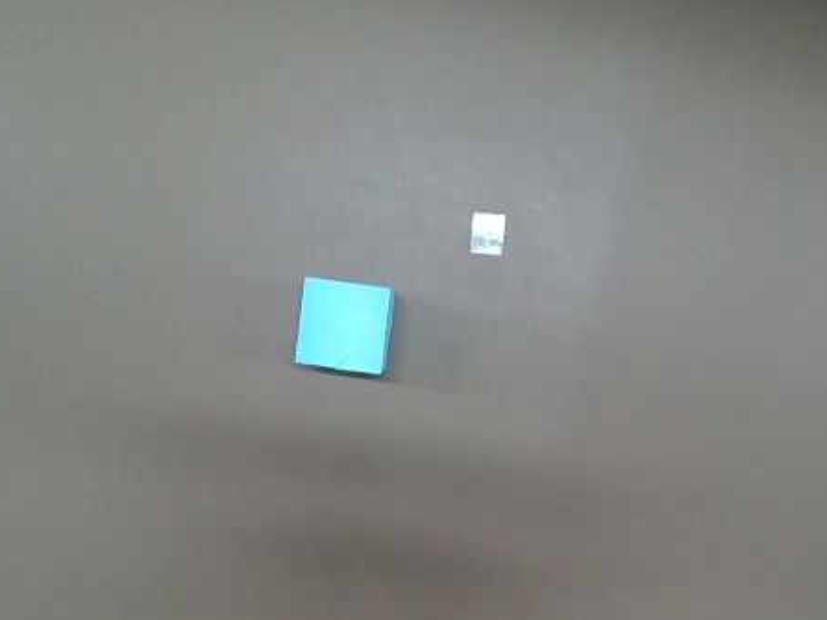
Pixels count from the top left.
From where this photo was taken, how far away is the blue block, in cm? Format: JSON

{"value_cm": 51.6}

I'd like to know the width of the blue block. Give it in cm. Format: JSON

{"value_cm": 6.4}

